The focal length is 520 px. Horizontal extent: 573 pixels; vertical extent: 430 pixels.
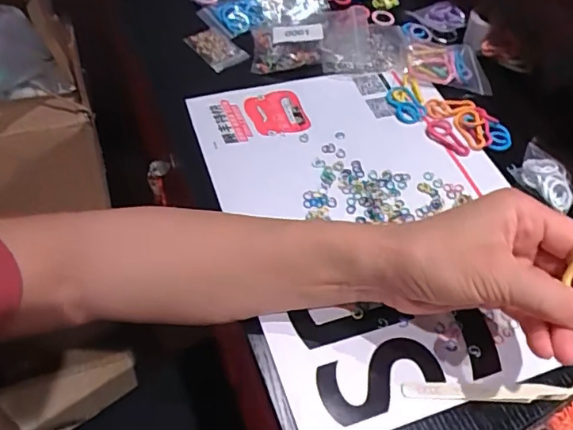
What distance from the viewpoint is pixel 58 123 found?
2.609 feet

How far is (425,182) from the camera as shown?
0.45 m

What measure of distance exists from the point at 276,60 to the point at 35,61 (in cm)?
49.5

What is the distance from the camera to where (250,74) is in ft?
1.71

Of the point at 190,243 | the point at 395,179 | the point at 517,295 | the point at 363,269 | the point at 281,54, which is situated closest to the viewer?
the point at 517,295

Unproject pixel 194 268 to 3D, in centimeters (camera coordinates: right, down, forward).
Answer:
(-6.1, 3.5, 34.6)

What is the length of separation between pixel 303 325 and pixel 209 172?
16.1cm

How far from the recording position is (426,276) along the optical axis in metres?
0.29

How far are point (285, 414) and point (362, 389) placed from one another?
0.05 meters

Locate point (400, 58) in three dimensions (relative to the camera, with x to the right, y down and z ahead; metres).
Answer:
(0.115, -0.158, 0.526)

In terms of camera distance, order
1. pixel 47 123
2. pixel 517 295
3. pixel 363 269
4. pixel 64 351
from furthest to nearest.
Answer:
1. pixel 64 351
2. pixel 47 123
3. pixel 363 269
4. pixel 517 295

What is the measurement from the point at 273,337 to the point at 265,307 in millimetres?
26

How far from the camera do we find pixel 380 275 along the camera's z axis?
30.2cm

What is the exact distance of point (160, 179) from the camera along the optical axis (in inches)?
21.64

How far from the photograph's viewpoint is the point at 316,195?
1.416 feet

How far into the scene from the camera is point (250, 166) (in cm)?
44.9

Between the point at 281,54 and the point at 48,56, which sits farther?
the point at 48,56

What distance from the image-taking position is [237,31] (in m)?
0.57

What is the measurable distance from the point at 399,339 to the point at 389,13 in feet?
1.32

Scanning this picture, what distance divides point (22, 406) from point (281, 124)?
888 mm

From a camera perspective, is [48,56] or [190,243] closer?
[190,243]

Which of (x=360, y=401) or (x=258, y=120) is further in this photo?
(x=258, y=120)

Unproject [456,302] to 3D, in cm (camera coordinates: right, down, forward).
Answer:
(9.4, 4.9, 29.0)
